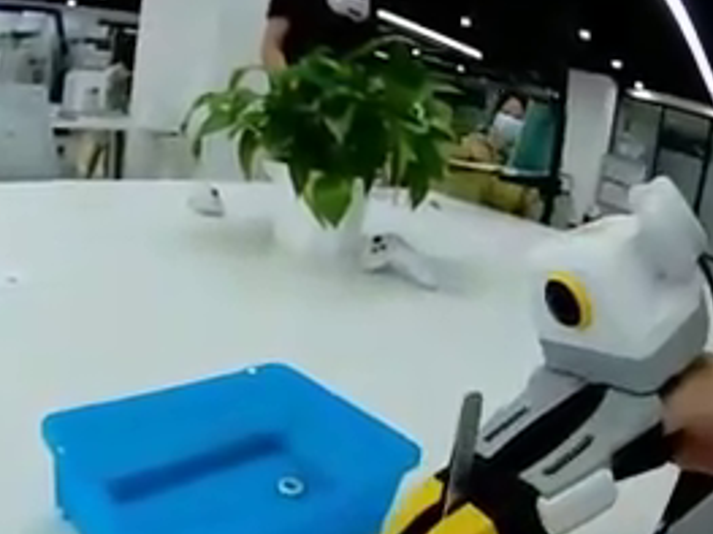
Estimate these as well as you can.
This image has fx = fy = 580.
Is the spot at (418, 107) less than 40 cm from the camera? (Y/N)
N
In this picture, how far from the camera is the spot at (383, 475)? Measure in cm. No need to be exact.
Roughly 28 cm.
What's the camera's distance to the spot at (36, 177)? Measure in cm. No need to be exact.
163 cm or so.
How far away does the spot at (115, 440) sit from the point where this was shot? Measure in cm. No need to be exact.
Roughly 27 cm from the viewpoint.
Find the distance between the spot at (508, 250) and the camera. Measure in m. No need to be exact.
Depth: 1.22 m.
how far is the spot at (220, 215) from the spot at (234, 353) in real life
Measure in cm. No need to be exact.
Around 55 cm, point to point.
